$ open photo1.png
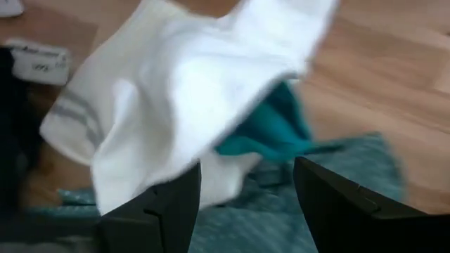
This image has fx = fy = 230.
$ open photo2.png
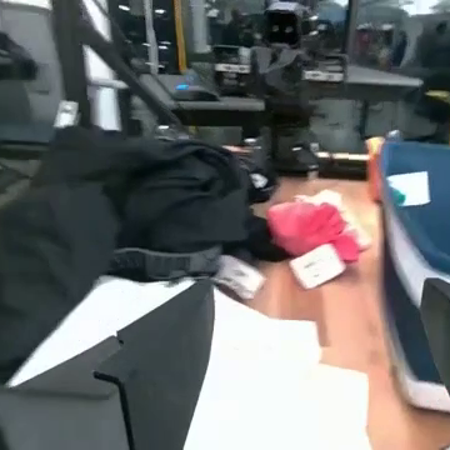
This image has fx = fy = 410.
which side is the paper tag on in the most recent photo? right
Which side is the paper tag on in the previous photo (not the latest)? left
